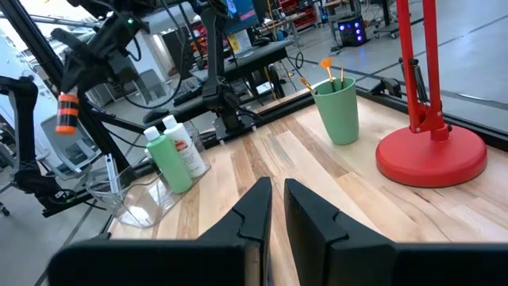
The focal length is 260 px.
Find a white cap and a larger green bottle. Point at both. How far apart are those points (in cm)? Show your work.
White cap: pixel (152, 134), depth ≈ 56.8 cm
Larger green bottle: pixel (163, 151), depth ≈ 57.0 cm
Offset across the image ≈ 4.3 cm
Depth offset = 57.0 − 56.8 = 0.2 cm
Straight-line distance = √(offset across the image² + depth offset²) = √(4.3² + 0.2²) = 4.3 cm
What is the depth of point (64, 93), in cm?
50.6
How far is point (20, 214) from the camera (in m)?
3.296
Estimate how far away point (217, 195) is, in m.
0.557
